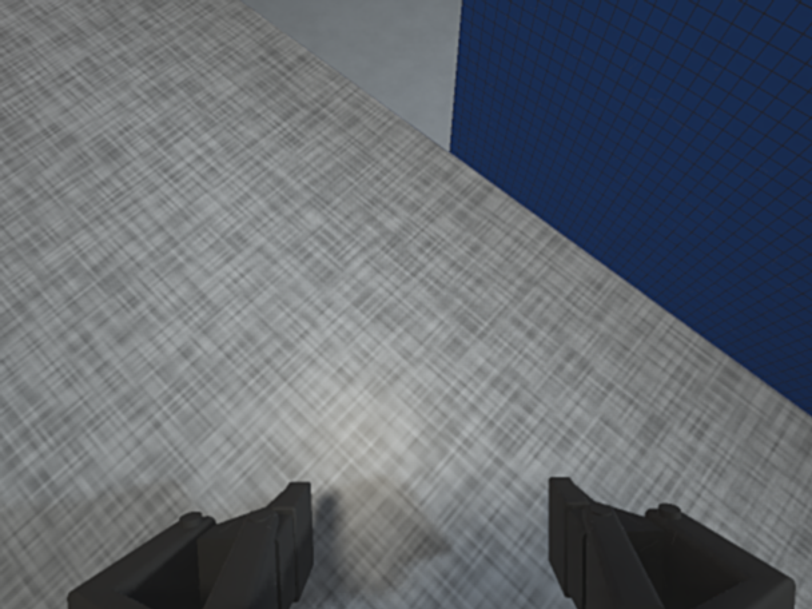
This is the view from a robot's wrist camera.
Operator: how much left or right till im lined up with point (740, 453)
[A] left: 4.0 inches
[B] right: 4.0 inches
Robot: [B]
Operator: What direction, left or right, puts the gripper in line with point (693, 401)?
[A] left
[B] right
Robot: [B]
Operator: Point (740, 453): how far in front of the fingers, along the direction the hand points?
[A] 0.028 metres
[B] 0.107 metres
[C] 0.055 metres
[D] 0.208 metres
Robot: [A]
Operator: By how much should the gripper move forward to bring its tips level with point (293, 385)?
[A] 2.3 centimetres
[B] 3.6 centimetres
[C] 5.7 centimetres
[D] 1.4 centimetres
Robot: [B]
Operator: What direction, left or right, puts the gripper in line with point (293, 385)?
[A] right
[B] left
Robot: [B]
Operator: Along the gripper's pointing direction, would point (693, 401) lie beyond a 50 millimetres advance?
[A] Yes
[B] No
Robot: [B]
